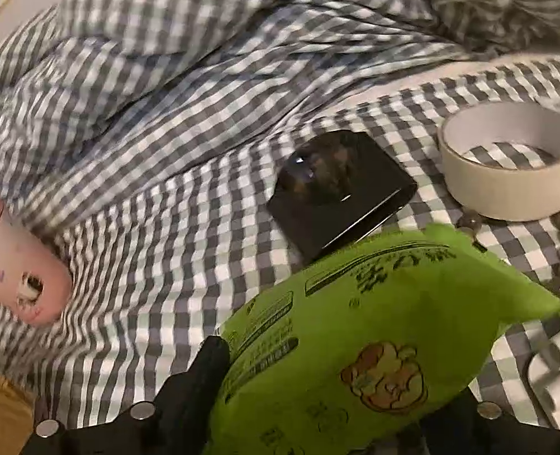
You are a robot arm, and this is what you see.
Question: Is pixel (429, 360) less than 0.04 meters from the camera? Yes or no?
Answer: No

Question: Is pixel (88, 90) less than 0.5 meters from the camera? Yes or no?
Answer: Yes

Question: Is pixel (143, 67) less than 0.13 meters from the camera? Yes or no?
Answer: No

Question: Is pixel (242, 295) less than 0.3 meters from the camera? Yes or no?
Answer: Yes

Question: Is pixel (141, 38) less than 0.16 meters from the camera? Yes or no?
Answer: No

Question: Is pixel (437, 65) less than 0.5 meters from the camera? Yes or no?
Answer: Yes

